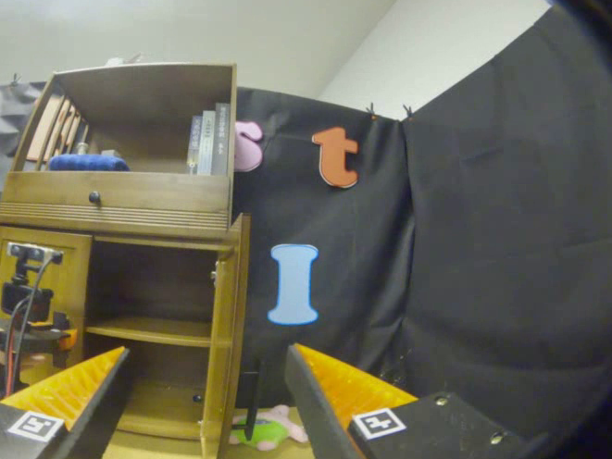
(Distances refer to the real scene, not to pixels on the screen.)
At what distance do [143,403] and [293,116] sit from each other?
1262 millimetres

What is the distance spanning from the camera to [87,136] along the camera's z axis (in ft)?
2.637

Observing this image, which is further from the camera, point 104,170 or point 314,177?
point 314,177

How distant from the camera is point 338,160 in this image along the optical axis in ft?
3.779

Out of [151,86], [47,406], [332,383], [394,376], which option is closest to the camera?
[47,406]

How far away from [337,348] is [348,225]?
1.632ft

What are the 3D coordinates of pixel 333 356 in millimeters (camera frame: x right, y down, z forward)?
(129, 504, 977)

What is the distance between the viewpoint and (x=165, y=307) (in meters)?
0.765

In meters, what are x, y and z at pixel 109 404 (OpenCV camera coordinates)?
(-0.075, 0.088, 0.085)

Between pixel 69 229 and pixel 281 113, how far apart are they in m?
0.957

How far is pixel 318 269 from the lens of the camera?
1024 mm

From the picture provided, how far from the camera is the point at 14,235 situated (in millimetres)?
410

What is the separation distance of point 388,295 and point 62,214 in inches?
41.36

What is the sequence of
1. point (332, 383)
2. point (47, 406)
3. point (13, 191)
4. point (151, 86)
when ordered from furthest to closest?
1. point (151, 86)
2. point (13, 191)
3. point (332, 383)
4. point (47, 406)

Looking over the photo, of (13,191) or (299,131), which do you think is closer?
(13,191)

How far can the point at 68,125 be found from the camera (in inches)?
27.45

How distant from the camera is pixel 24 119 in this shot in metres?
0.669

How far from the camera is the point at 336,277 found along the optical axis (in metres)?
1.033

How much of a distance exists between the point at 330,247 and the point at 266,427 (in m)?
0.685

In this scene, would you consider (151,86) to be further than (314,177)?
No

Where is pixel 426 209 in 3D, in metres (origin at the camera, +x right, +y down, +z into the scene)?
(0.461, -0.080, 1.054)

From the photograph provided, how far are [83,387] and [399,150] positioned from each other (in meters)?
1.323

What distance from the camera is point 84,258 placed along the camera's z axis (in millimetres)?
472
